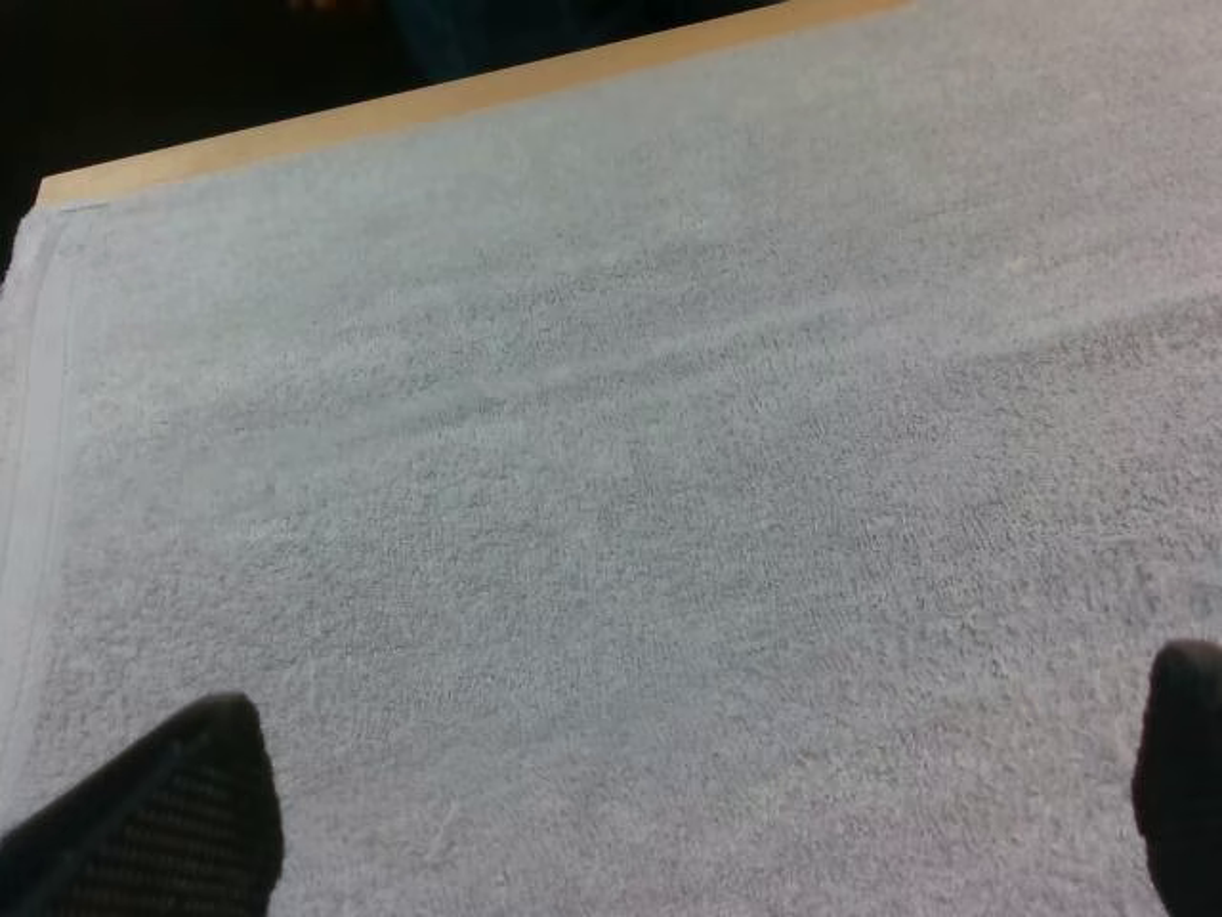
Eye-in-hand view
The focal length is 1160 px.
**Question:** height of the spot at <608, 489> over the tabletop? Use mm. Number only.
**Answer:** 0

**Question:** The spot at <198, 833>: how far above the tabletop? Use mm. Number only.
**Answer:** 238

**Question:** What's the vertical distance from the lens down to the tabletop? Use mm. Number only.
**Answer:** 311

